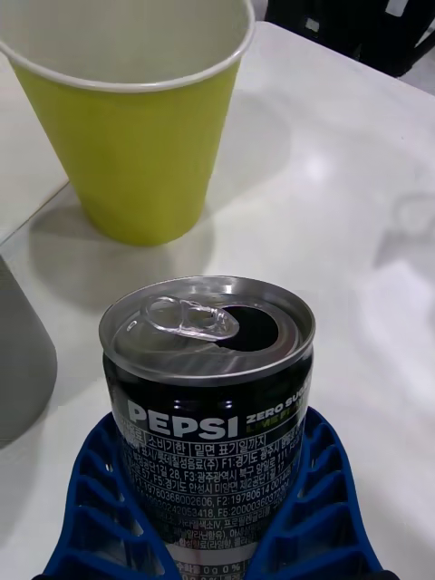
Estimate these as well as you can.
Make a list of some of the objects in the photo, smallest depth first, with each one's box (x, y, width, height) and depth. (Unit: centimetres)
1. yellow-green paper cup: [0, 0, 255, 245]; 23.9 cm
2. gray cup: [0, 257, 57, 191]; 28.3 cm
3. black chair: [266, 0, 169, 76]; 156.8 cm

